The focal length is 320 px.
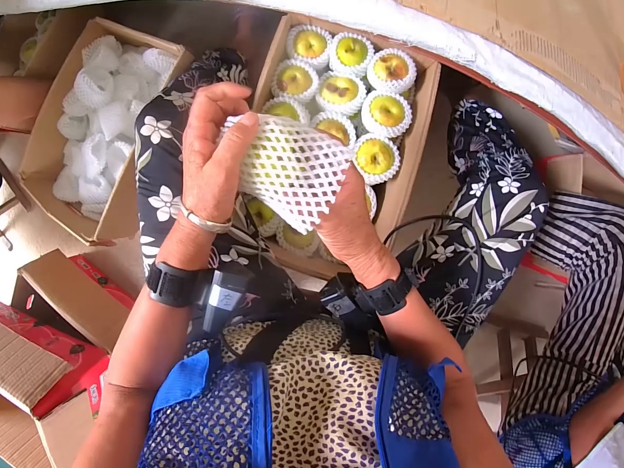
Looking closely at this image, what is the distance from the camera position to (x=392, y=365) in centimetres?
25.5

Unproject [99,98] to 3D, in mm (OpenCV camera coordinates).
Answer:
(-391, -253, 464)

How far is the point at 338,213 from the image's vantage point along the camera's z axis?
0.28 meters

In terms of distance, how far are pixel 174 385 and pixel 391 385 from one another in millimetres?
180

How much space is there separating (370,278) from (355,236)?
4.9 centimetres

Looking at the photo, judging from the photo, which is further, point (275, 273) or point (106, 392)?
point (275, 273)

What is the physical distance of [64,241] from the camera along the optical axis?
0.75m

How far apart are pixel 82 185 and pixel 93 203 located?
0.151 feet

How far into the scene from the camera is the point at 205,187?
235mm

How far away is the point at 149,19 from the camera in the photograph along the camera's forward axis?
0.66 meters

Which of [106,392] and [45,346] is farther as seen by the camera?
[45,346]

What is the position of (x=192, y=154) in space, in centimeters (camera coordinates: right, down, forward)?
(-9.3, -6.2, 23.6)

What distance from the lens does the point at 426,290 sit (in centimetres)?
39.5

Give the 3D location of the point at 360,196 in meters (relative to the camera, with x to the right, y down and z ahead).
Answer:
(0.045, -0.034, 0.293)

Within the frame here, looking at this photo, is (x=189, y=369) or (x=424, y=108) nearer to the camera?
(x=189, y=369)

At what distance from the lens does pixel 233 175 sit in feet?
0.78

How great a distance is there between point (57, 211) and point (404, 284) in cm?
63.2

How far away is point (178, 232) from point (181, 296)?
0.06 meters

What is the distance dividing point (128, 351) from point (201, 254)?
0.12m

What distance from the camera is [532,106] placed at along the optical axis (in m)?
0.32

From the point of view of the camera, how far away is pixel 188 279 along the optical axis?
26.5cm
